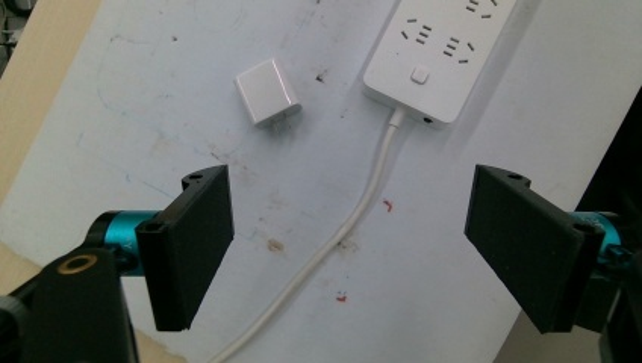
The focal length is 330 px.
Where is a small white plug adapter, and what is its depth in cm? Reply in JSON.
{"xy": [265, 91], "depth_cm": 29.1}
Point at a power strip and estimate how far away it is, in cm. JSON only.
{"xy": [438, 41], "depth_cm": 27.6}
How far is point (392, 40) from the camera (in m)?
0.280
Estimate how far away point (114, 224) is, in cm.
7.9
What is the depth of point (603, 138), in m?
0.287
